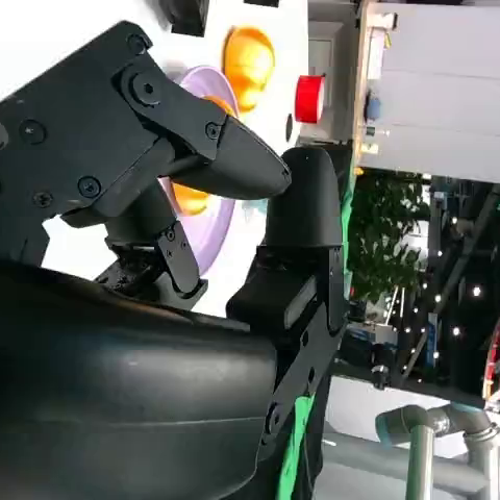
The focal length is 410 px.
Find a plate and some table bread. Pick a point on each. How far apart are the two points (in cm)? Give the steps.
Plate: pixel (210, 234), depth ≈ 44.9 cm
Table bread: pixel (248, 53), depth ≈ 44.2 cm
Difference across the image ≈ 20.2 cm
Depth difference = 44.9 - 44.2 = 0.7 cm
Total distance = √(difference across the image² + depth difference²) = √(20.2² + 0.7²) = 20.2 cm
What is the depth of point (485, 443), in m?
1.61
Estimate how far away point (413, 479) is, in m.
1.23
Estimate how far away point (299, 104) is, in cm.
84.6
